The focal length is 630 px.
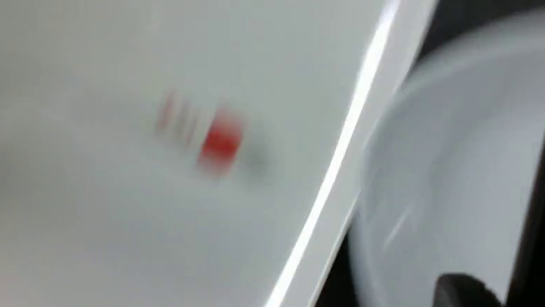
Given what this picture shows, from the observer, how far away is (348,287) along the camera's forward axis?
0.274 metres

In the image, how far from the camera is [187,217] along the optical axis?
0.906ft

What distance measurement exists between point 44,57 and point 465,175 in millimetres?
185

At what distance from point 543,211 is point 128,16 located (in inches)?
8.22

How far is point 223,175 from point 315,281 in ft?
0.194

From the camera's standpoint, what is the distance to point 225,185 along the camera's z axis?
0.272 meters

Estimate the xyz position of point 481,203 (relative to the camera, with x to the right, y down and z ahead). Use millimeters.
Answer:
(88, 21, 265)

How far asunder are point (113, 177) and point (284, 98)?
0.083m

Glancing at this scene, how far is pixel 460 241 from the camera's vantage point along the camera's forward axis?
0.881 ft

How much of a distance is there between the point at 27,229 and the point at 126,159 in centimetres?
5.6

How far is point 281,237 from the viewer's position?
0.271 metres

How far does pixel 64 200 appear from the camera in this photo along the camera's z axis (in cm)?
28.2

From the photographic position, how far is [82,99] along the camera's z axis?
0.275 metres

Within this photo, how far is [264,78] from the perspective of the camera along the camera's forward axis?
26.2 cm

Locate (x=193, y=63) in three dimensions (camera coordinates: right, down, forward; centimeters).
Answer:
(-3.3, -3.7, 26.5)

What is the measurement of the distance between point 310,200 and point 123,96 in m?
0.091

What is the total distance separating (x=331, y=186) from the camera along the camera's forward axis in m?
0.262

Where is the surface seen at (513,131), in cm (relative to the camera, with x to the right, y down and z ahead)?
(9.8, -0.9, 25.8)
